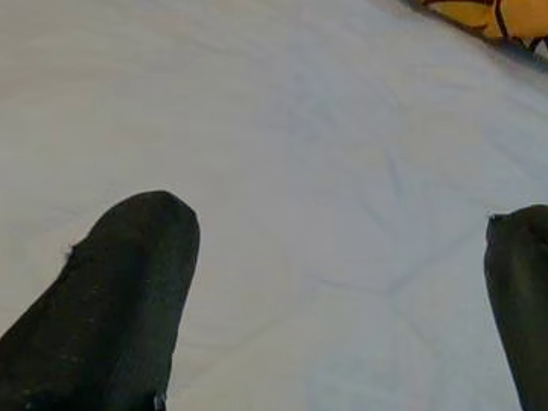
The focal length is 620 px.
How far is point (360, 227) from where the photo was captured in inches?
13.58

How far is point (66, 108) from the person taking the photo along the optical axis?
41.5 cm

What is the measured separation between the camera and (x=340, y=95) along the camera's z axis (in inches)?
16.96

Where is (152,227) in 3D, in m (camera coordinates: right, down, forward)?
(-0.017, 0.003, 0.090)

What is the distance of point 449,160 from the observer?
0.383 meters

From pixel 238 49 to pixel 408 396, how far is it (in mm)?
292

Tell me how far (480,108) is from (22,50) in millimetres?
331

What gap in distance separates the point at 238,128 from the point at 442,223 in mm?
142

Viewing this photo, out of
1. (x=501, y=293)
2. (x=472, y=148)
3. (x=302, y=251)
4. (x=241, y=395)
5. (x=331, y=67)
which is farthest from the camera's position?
(x=331, y=67)

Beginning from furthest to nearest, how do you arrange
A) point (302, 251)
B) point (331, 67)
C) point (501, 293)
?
point (331, 67) > point (302, 251) > point (501, 293)

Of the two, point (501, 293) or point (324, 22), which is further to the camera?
point (324, 22)

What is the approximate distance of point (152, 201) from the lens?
0.330ft

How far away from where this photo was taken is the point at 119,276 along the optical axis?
7.5 centimetres

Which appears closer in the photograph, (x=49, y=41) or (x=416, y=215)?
(x=416, y=215)

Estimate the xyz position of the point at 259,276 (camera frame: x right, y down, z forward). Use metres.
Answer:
(-0.007, 0.036, 0.322)

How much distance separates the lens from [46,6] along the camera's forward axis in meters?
0.514

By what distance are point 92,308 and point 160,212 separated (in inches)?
1.13

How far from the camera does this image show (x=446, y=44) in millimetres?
477

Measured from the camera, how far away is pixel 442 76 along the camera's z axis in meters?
0.447

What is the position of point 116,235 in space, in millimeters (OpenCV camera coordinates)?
(-22, 4, 88)

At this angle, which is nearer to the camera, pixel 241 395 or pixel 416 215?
pixel 241 395

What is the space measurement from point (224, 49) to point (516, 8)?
0.711 ft

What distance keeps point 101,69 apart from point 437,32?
0.852ft
